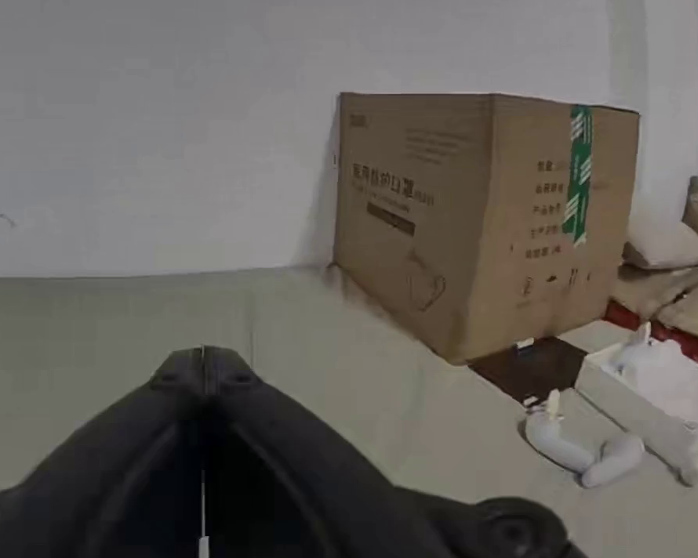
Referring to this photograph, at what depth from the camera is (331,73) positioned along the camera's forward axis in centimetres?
114.7

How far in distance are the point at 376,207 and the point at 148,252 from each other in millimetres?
605

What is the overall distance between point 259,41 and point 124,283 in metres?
0.727

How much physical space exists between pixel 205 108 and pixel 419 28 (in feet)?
2.313

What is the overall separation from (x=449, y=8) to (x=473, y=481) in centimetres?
128.5

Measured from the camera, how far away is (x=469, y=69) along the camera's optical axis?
4.412 feet

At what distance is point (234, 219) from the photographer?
1173 mm

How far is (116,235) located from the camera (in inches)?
40.94

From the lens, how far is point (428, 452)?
0.631 m

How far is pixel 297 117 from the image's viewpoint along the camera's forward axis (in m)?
1.151

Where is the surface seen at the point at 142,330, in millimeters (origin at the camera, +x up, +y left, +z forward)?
(-117, 406, 837)

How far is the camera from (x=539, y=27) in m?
1.434

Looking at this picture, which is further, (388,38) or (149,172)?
(388,38)

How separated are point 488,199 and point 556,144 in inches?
7.66

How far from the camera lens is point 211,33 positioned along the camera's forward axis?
0.960m

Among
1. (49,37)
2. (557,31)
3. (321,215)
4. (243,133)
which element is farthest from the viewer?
(557,31)

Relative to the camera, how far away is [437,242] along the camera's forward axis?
2.946 feet

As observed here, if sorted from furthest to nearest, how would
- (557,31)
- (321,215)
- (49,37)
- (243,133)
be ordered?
(557,31)
(321,215)
(243,133)
(49,37)

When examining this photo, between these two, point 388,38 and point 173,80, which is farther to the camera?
point 388,38

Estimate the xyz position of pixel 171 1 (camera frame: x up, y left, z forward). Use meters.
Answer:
(0.680, 0.408, 0.882)

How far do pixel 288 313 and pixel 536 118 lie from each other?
647mm

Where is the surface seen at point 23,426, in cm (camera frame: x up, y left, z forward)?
(-24.5, 43.8, 51.0)
